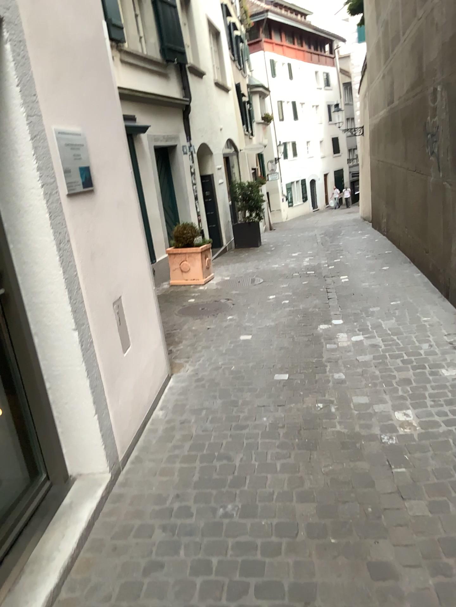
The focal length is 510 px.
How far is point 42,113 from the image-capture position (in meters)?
2.19

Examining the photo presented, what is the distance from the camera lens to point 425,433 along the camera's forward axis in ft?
8.79

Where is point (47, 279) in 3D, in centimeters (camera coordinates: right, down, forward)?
(-80, -10, 223)

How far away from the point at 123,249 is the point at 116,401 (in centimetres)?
95

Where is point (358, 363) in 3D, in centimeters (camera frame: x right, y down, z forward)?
(97, 46, 377)

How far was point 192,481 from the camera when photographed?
2.49 m

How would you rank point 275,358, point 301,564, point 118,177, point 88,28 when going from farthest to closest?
1. point 275,358
2. point 118,177
3. point 88,28
4. point 301,564

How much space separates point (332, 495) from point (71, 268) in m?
1.56

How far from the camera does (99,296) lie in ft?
8.68

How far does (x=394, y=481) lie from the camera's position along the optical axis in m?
2.33

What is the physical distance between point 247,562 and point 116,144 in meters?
2.46

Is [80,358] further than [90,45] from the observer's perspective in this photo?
No

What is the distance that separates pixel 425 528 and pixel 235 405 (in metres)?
1.47

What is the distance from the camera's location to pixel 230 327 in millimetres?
4980

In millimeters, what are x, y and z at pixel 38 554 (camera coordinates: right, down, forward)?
(-761, 1010, 2016)

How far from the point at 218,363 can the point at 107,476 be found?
5.58ft

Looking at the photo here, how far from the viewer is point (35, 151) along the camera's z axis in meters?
2.14

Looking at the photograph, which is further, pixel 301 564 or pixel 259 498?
pixel 259 498

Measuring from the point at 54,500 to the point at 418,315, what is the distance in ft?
11.4

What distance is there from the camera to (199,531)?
214cm

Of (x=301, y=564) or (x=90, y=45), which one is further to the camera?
(x=90, y=45)

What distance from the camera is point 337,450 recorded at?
263cm

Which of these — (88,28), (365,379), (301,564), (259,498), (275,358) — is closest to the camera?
(301,564)
